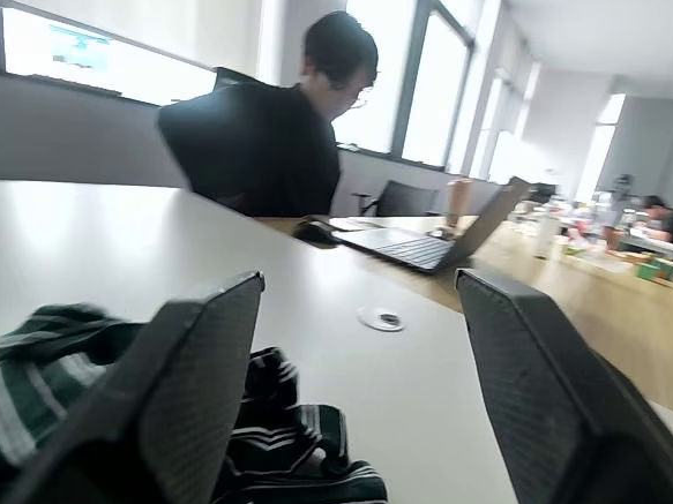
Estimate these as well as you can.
[INFO] the point at 184,395 camera distance (millimetres): 60
[INFO] the point at 515,340 camera distance (millimetres): 66
[INFO] the point at 485,395 camera distance (millimetres): 79
[INFO] the point at 284,468 camera distance (millimetres): 191
[INFO] the point at 331,473 camera distance (millimetres): 194
[INFO] the point at 593,361 camera distance (millimetres): 56
[INFO] camera-to-point at 548,341 distance (millimetres): 59
[INFO] line length the point at 485,395 to the point at 284,468 (millimetres): 156
